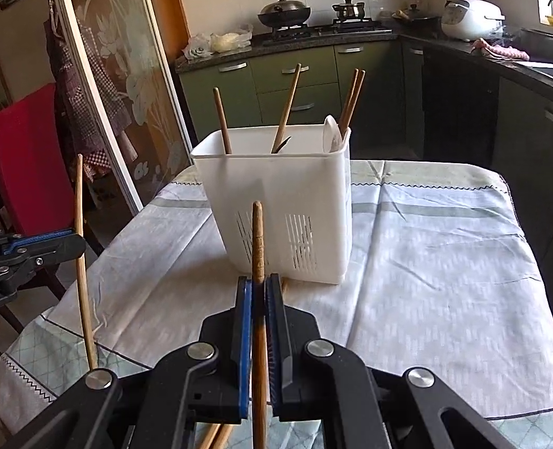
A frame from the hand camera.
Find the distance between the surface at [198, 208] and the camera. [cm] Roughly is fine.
Close to 51 centimeters.
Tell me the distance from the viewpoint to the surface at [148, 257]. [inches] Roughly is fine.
The camera is 17 inches from the surface at [148, 257].
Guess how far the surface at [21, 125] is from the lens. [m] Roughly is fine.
Around 0.76 meters.
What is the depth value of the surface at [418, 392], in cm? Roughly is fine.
It's about 7 centimeters away.
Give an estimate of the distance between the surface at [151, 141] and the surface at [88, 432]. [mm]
Around 1357 millimeters, point to point.
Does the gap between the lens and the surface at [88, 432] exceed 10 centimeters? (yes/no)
no
